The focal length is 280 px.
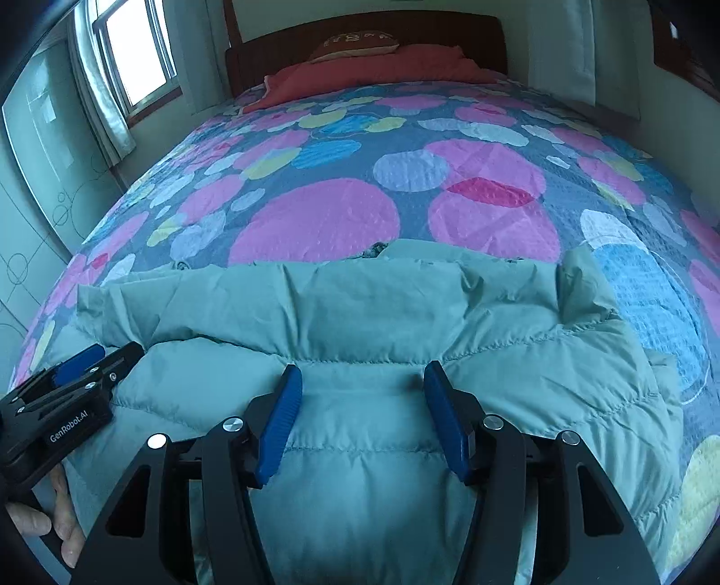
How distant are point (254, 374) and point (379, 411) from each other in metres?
0.059

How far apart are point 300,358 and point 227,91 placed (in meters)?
1.707

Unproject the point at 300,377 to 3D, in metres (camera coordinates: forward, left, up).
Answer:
(0.120, 0.029, -0.034)

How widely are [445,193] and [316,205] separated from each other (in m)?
0.125

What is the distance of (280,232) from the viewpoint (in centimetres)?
23.9

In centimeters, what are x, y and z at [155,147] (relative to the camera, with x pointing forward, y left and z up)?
(135.1, 153.9, 114.4)

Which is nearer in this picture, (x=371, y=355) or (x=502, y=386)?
(x=502, y=386)

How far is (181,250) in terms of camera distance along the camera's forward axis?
26.0 centimetres

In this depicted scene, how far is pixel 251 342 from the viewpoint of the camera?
0.130m

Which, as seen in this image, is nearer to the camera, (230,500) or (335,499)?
(230,500)

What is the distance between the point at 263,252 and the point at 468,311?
17.4 cm

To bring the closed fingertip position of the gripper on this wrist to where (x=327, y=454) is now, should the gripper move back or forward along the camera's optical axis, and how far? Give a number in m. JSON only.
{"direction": "back", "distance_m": 0.029}

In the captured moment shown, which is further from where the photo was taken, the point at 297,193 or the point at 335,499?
the point at 297,193

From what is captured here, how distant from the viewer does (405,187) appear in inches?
9.94

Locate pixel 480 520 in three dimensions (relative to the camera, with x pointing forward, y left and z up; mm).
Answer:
(40, -24, -45)

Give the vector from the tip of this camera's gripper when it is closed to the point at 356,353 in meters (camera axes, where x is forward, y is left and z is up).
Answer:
(0.000, 0.005, 0.013)

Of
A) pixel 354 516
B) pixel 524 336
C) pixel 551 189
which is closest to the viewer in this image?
pixel 354 516

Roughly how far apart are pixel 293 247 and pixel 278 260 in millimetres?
17

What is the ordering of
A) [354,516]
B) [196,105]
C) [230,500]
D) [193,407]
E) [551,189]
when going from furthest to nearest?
[196,105] → [551,189] → [193,407] → [354,516] → [230,500]

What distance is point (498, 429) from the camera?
0.225 ft

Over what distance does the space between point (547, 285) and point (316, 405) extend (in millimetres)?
138

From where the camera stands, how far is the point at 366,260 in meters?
0.142

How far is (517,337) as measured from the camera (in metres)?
0.124

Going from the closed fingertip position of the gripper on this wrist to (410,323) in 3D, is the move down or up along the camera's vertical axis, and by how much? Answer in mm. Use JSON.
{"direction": "up", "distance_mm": 26}

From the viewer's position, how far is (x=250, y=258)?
22.4 cm

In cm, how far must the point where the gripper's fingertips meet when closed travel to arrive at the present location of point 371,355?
1.2

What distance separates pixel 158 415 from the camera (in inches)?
4.01
